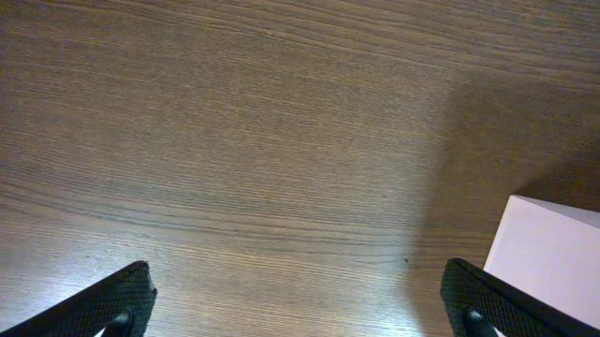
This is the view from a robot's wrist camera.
(1) Can you tell how far point 163,316 is from the camera?
Solution: ~0.272 metres
(2) Estimate how far from the lens point 141,165 is.
Solution: ~0.248 metres
(3) Is it more than 0.17 metres from the camera to point 337,131? True or false?
Solution: true
(4) Distance of point 517,80 from the lens?
Solution: ~0.241 metres
(5) How much distance separates the camera from point 49,299?
Solution: ~0.267 metres
(6) Less than 0.097 metres from the camera: is that where point 213,59 is? True or false?
Solution: false
(7) What is the depth value of point 161,164?
Solution: ~0.248 metres
